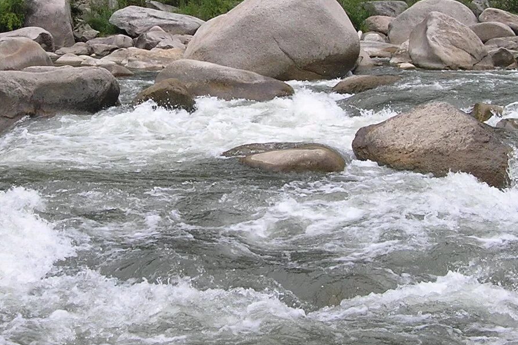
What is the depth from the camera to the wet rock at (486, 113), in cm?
935.2
